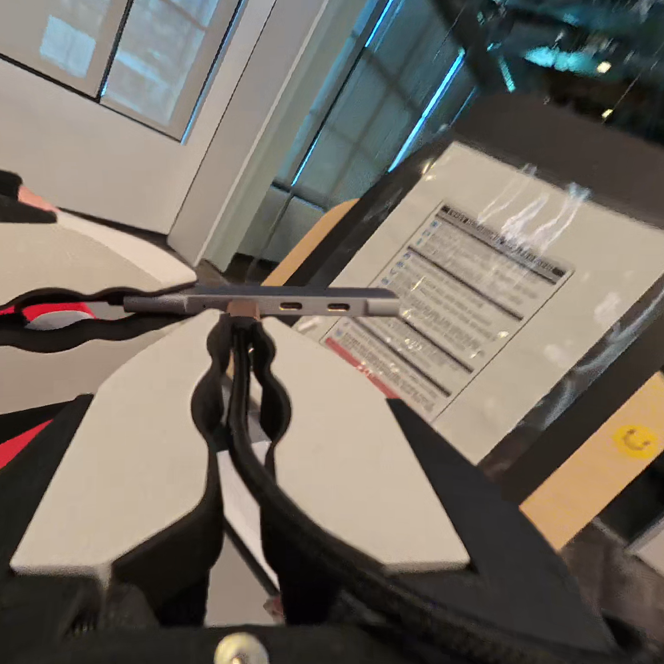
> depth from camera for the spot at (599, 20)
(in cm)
338.7 cm
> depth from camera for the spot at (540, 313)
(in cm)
40.7 cm
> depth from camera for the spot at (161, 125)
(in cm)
312.9 cm
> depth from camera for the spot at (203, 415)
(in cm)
9.3 cm
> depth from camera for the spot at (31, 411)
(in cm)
14.2 cm
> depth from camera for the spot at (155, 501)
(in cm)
6.8 cm
